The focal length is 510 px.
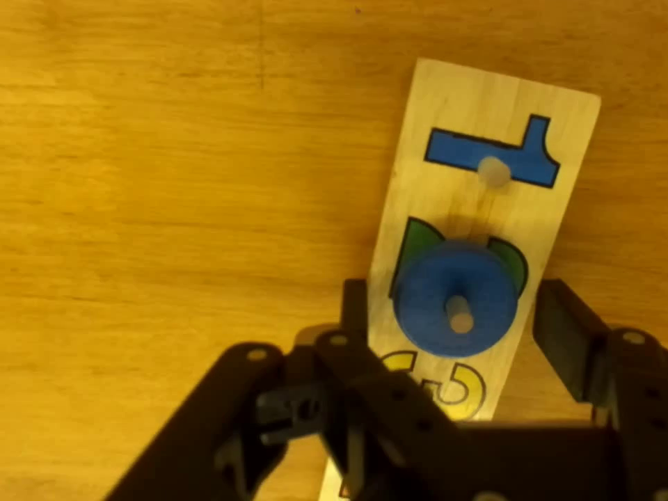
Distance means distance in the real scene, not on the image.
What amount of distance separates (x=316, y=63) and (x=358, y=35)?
1.5 centimetres

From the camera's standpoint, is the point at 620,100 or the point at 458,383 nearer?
the point at 620,100

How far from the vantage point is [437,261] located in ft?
0.476

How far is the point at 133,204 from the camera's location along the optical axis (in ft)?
0.566

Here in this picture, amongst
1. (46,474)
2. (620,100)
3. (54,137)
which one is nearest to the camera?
(620,100)

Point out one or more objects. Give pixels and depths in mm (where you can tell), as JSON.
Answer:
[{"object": "blue ring", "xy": [491, 300]}, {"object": "wooden stand", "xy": [506, 90], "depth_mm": 141}, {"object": "bare peg", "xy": [493, 172], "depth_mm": 147}]

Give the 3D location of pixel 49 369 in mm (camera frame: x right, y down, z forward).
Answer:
(-106, 44, 198)

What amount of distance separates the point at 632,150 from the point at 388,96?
3.01 inches

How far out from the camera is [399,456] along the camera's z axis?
3.14 inches

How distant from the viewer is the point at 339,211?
167mm

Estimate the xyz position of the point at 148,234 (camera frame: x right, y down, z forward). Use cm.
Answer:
(-6.2, -0.5, 17.6)

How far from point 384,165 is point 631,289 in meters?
0.093

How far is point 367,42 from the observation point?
14.8 cm

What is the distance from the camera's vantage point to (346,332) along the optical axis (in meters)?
0.126

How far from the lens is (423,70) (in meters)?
0.144

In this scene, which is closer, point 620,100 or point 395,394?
point 395,394

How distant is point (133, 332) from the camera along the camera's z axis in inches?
7.46

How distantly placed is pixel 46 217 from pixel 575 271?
177mm
